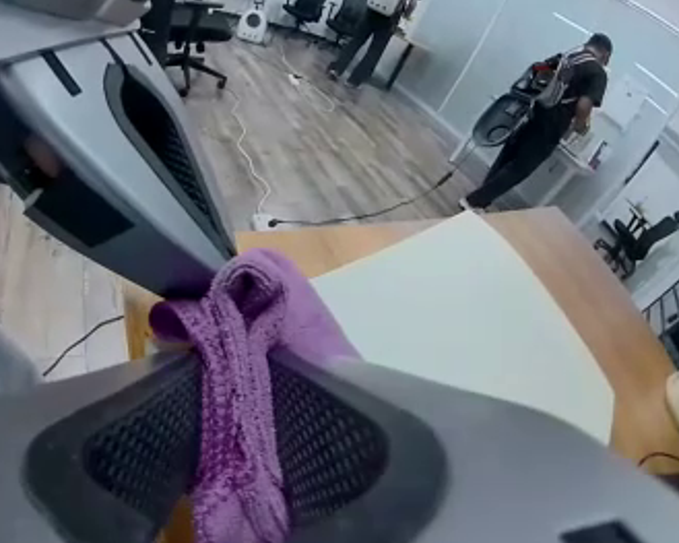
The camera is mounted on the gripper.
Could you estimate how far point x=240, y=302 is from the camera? 4.2 inches
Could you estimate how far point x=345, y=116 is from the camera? 99.0 inches
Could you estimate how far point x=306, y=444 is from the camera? 3.4 inches
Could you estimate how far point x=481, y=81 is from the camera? 130.2 inches
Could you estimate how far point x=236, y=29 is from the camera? 109.9 inches
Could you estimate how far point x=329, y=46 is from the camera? 162.4 inches
